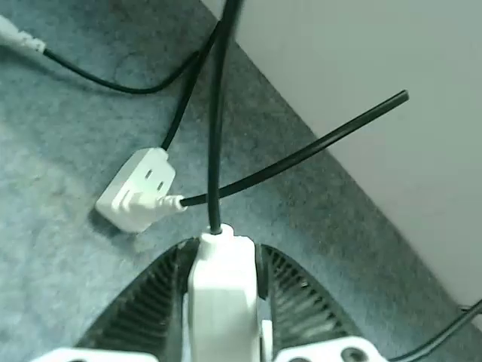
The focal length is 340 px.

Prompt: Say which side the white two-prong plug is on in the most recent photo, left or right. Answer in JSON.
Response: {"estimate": "left"}

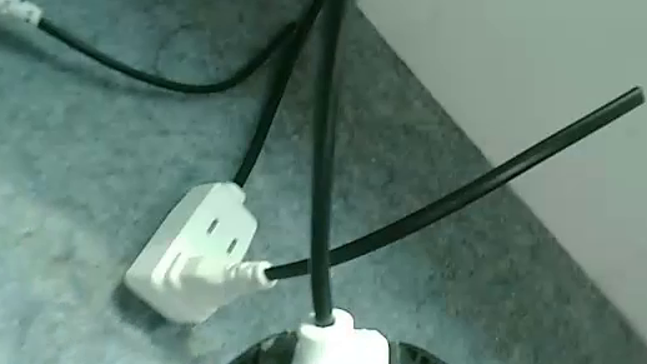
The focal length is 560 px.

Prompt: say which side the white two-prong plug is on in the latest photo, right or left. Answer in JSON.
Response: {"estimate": "left"}

